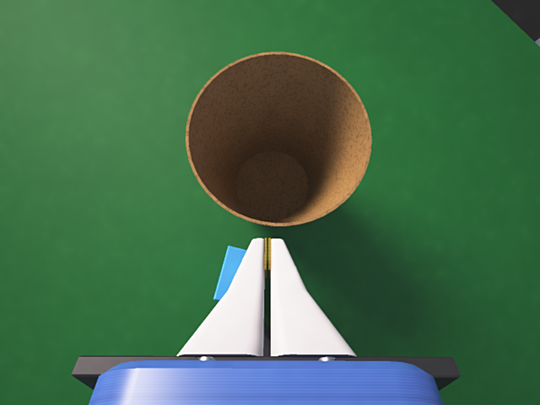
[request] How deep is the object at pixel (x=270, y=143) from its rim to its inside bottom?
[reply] 10.4 cm
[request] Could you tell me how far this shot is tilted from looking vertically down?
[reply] 12 degrees
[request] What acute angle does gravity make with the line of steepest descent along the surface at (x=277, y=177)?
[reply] 90 degrees
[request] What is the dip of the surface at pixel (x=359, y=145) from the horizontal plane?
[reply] 84 degrees
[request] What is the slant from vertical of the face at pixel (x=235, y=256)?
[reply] 90 degrees
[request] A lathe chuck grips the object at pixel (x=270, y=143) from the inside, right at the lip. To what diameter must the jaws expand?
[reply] 9.3 cm
